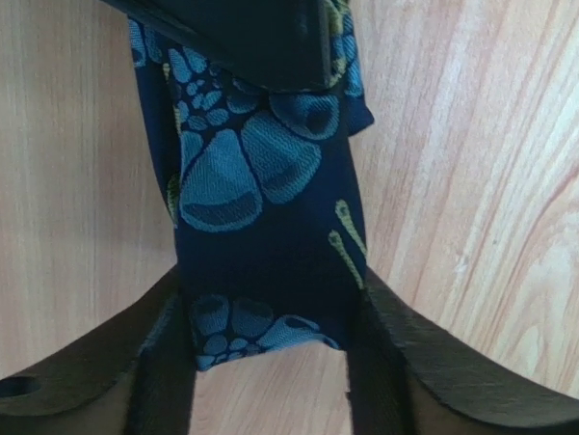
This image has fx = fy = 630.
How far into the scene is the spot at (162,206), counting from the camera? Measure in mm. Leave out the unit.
149
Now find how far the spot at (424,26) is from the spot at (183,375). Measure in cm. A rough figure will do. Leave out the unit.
9
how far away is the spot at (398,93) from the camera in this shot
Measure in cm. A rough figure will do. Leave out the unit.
14
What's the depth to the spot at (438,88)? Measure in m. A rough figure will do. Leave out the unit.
0.14
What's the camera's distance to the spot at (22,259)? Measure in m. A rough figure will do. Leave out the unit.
0.15
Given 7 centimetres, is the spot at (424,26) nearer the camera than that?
nope
